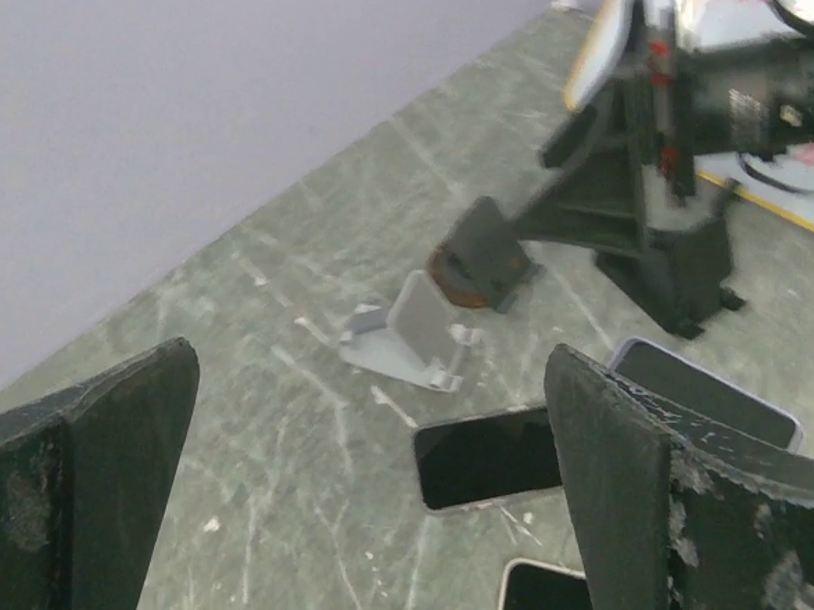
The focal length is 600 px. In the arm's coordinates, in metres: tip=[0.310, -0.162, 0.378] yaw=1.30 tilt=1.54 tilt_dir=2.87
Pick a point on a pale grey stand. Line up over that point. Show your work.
Pale grey stand: pixel (404, 343)
Going straight down, the gripper lands at: (446, 607)
Error right in the picture: about -0.023 m
Error up in the picture: about 0.186 m
Picture right, in the arm's axes = (cos(yaw), sin(yaw)) = (cos(1.30), sin(1.30)) = (0.267, 0.964)
Picture up, in the arm's axes = (-sin(yaw), cos(yaw)) = (-0.964, 0.267)
Move = error right * picture right + error up * picture up = -0.023 * (0.267, 0.964) + 0.186 * (-0.964, 0.267) = (-0.185, 0.027) m
Target = tip + move = (0.310, -0.162) + (-0.185, 0.027) = (0.125, -0.135) m
Length of the move = sqrt((-0.185)^2 + 0.027^2) = 0.187 m
Lined up to begin with (within 0.02 m)? 0.187 >= 0.02, so no
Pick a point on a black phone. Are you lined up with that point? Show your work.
Black phone: pixel (645, 363)
Going straight down, the gripper lands at: (446, 607)
Error right in the picture: about 0.184 m
Error up in the picture: about 0.187 m
Picture right, in the arm's axes = (cos(yaw), sin(yaw)) = (cos(1.30), sin(1.30)) = (0.267, 0.964)
Picture up, in the arm's axes = (-sin(yaw), cos(yaw)) = (-0.964, 0.267)
Move = error right * picture right + error up * picture up = 0.184 * (0.267, 0.964) + 0.187 * (-0.964, 0.267) = (-0.131, 0.227) m
Target = tip + move = (0.310, -0.162) + (-0.131, 0.227) = (0.179, 0.065) m
Length of the move = sqrt((-0.131)^2 + 0.227^2) = 0.262 m
Lined up (within 0.02 m)? 0.262 >= 0.02, so no
